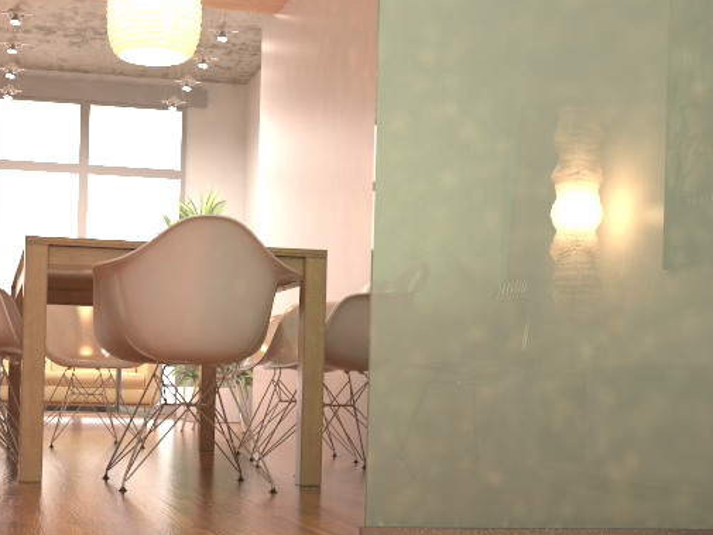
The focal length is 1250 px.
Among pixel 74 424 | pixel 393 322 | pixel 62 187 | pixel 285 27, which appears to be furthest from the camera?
pixel 62 187

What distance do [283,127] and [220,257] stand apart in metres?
4.30

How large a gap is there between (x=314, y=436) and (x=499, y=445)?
4.73 ft

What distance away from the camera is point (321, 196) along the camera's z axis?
711cm

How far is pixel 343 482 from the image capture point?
4.46 meters

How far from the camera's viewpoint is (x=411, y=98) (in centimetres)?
290

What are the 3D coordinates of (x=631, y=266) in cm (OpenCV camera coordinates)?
(64, 0, 302)

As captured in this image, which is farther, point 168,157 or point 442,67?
point 168,157

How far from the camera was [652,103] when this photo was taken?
10.1ft

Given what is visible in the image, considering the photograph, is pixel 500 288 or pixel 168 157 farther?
pixel 168 157

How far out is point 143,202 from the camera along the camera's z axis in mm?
12442

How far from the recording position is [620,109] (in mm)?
3049

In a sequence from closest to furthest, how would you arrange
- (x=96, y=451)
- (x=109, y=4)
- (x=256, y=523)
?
(x=256, y=523) → (x=109, y=4) → (x=96, y=451)

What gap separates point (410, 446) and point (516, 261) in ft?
1.62

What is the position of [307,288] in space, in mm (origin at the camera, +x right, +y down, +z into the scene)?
(-170, 73, 4281)

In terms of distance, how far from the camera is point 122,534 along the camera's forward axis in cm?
269

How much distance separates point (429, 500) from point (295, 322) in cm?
248

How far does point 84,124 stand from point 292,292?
547 centimetres

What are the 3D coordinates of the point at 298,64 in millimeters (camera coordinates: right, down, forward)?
(-361, -1236, 7769)

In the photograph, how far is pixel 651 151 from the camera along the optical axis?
121 inches

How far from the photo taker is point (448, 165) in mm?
2912

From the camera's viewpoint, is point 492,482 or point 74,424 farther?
point 74,424

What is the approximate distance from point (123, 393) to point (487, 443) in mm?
7866
